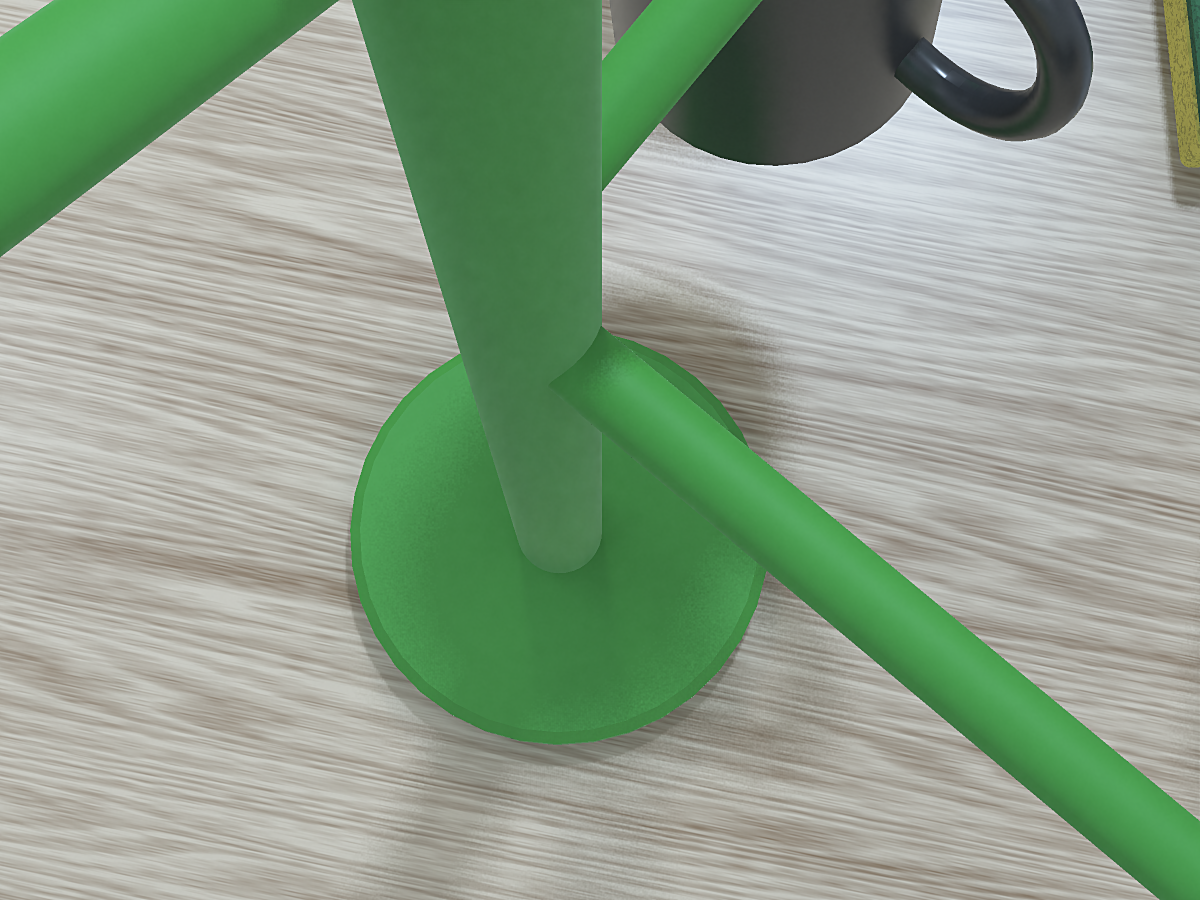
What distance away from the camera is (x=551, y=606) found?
0.55 metres

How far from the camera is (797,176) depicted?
1.927 feet

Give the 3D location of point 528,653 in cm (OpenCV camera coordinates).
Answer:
(-1.9, 5.4, 55.0)

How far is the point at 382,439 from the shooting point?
22.08 inches

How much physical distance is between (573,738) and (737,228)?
15.1 centimetres

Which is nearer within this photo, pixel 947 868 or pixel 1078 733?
pixel 1078 733

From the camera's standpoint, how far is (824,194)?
23.09 inches

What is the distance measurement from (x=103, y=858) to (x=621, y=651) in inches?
5.89

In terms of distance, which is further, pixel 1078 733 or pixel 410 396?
pixel 410 396

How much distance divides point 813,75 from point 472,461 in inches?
7.58

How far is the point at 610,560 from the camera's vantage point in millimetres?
554

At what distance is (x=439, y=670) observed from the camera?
54.9 centimetres

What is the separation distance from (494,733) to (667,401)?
0.26 m

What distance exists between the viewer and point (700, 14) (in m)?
0.26

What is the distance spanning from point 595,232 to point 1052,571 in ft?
1.12

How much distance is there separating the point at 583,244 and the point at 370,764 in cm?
33.2

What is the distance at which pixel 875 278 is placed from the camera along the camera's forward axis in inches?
22.92

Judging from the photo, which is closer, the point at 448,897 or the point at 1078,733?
the point at 1078,733

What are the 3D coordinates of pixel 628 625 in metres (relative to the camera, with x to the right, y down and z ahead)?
(0.008, 0.047, 0.551)

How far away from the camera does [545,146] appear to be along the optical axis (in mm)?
205

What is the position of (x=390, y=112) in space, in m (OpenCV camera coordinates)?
(-0.021, -0.034, 0.207)
